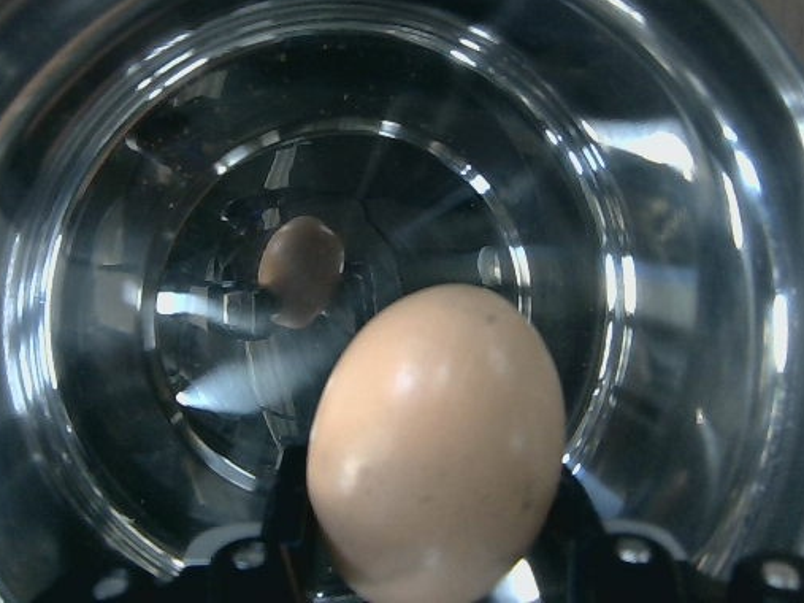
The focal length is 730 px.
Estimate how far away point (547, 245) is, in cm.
25.3
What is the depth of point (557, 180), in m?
0.244
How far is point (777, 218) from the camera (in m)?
0.189
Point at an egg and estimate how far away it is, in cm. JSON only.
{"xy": [436, 448], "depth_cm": 11.9}
